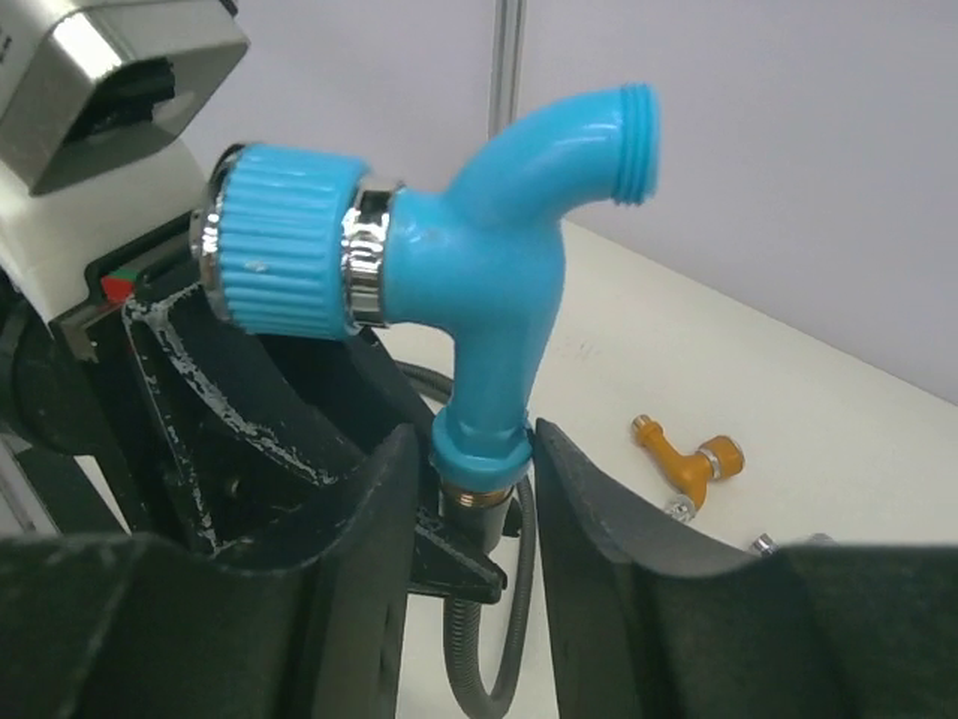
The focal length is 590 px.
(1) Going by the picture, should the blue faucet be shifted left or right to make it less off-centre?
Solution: right
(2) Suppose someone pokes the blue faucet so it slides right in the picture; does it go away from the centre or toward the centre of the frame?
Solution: toward the centre
